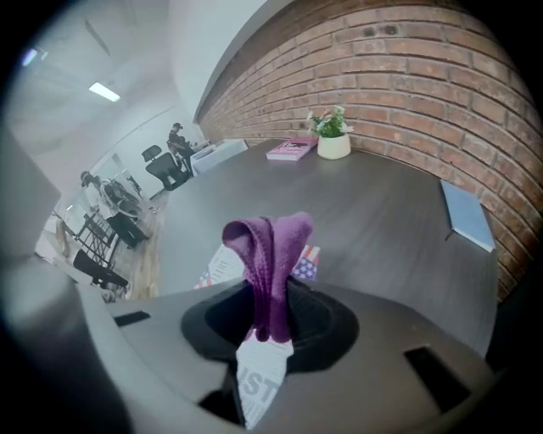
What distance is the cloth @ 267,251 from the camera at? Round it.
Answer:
The depth is 0.10 metres.
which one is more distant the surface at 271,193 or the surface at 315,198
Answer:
The surface at 271,193.
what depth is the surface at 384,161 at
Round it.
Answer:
Roughly 0.34 metres.
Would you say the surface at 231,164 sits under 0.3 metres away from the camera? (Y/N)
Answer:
N
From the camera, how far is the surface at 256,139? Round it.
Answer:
It's 1.06 metres away.
